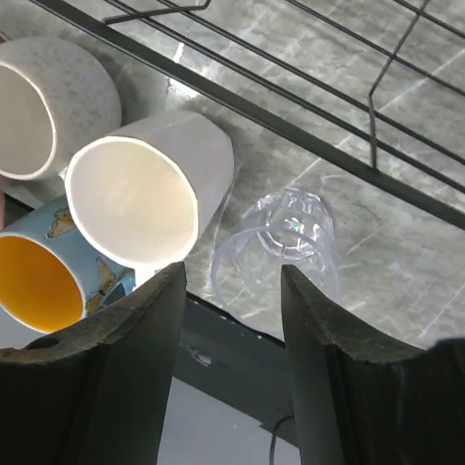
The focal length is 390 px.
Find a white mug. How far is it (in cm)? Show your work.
Position in the image: (147, 186)
Edge pixels: (83, 232), (231, 145)
Size in the image = √((231 − 83)² + (232 − 145)²) = 172 px
True size ≈ 11.6 cm
Distance from the camera = focal length × true size ÷ size in the image = 390 × 11.6 ÷ 172 = 26.3 cm
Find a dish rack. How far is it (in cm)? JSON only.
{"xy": [459, 216], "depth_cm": 14.4}
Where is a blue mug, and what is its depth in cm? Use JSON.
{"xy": [43, 271], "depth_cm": 31.1}
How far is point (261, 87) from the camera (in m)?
0.287
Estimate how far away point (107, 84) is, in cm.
28.0
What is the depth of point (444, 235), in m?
0.303
